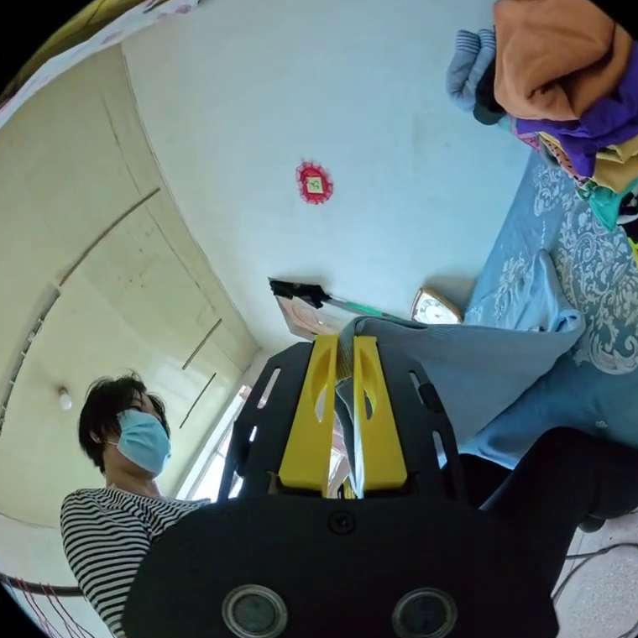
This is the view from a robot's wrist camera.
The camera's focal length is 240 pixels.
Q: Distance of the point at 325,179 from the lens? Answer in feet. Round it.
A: ~5 feet
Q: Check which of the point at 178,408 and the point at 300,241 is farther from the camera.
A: the point at 178,408
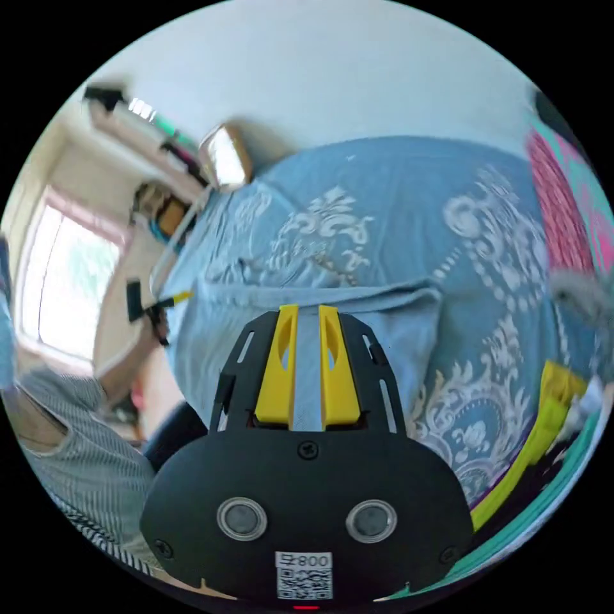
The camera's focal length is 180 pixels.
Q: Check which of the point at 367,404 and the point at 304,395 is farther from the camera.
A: the point at 304,395
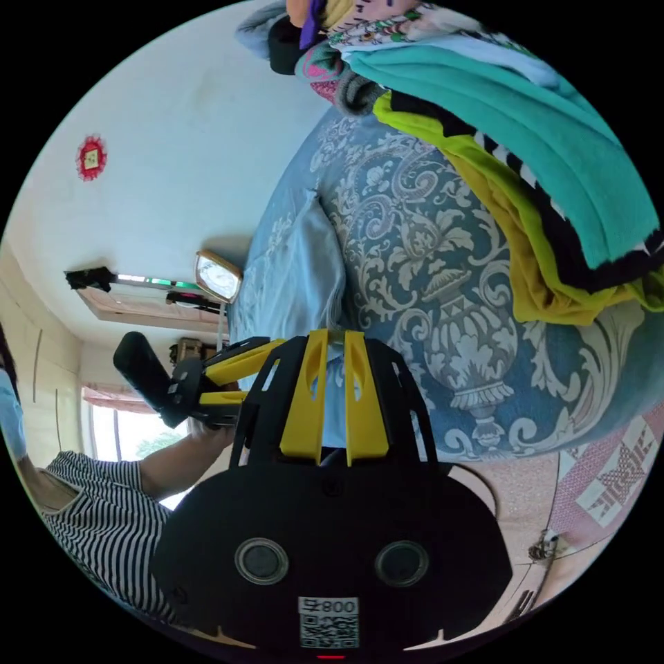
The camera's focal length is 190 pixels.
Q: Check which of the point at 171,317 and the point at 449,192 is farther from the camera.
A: the point at 171,317
